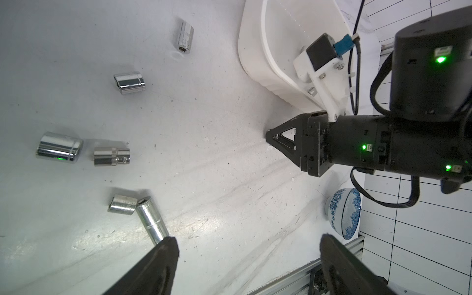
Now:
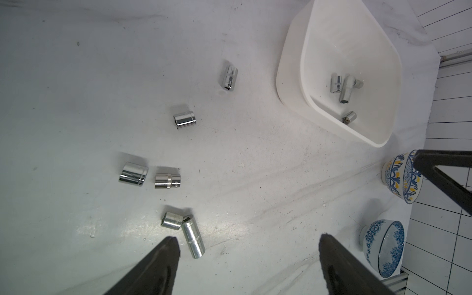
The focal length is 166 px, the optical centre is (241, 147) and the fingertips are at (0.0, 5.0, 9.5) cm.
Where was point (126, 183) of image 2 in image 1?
[48, 159]
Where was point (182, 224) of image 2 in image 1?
[137, 207]
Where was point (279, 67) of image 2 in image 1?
[240, 32]
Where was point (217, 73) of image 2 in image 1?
[169, 31]
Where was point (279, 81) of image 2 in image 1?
[241, 47]
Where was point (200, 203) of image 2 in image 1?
[159, 183]
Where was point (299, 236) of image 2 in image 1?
[271, 211]
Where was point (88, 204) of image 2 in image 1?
out of view
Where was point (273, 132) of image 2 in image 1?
[239, 104]
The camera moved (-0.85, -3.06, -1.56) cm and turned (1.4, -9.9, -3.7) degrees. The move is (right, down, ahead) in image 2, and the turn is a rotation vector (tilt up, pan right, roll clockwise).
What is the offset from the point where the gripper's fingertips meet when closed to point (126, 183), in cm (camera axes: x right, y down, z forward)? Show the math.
Same point in image 1: (48, 159)
Lens distortion: small
With the camera's turn undone = (48, 159) rotated by (-1.4, 9.9, 3.7) degrees = (104, 151)
Shift in y = 151 − 183 = -32 px
Pixels from centre = 151 − 147 = 4 px
Depth = (focal length × move down − pixels from centre × move ahead) / shift = (166 × (-3.06) − 4 × (-1.56)) / (-32) = (-507.96 − (-6.24)) / (-32) = -501.72 / (-32) = 15.7 cm
Right of the camera ≈ -11.0 cm
Down from the camera ≈ 3.2 cm
From the fingertips = (right, down, depth) − fingertips = (-11.0, 3.2, 15.7) − (0.0, 5.0, 9.5) = (-11.0, -1.8, 6.2) cm
If I closed now, would that point be between the fingertips? no
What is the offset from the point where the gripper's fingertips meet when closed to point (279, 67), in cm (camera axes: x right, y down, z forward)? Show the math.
Same point in image 1: (240, 32)
Lens distortion: small
With the camera's turn undone = (240, 32) rotated by (-1.4, 9.9, 3.7) degrees = (276, 37)
Shift in y = 37 − 67 = -30 px
Pixels from centre = 37 − 147 = -110 px
Depth = (focal length × move down − pixels from centre × move ahead) / shift = (166 × (-3.06) − (-110) × (-1.56)) / (-30) = (-507.96 − 171.6) / (-30) = -679.56 / (-30) = 22.7 cm
Right of the camera ≈ 5.2 cm
Down from the camera ≈ -10.2 cm
From the fingertips = (right, down, depth) − fingertips = (5.2, -10.2, 22.7) − (0.0, 5.0, 9.5) = (5.2, -15.2, 13.2) cm
If I closed now, would that point be between the fingertips? no
